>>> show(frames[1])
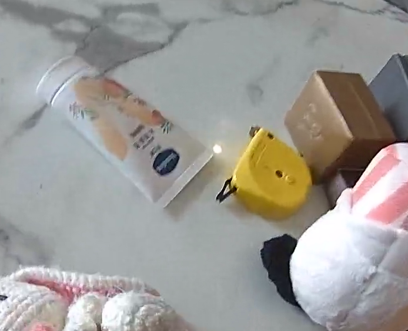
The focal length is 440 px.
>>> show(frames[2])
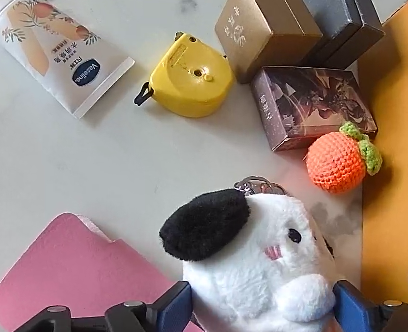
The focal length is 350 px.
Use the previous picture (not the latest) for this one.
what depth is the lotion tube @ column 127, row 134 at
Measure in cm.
Approx. 27 centimetres
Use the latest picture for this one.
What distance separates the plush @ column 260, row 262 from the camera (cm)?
Approx. 13 centimetres
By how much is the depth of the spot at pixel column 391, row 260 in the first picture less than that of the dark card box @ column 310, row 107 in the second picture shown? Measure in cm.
4 centimetres
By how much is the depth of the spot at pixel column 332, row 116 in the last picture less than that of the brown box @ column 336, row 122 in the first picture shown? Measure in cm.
4 centimetres
